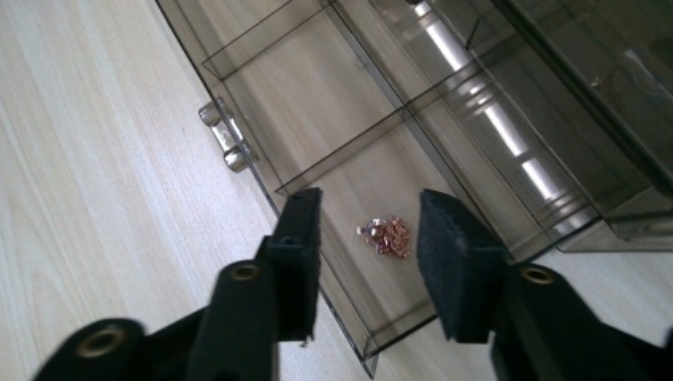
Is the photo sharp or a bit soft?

The photo looks a bit soft, without much fine detail.

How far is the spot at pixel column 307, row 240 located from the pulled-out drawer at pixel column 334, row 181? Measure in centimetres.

8.8 centimeters

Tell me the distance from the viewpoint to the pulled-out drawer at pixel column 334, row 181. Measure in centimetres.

16.0 centimeters

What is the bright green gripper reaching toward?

The gripper is black, not green; it's over a small shiny coppery item.

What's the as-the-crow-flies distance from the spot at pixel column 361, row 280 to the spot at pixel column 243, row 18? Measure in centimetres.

14.6 centimeters

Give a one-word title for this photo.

Drawer

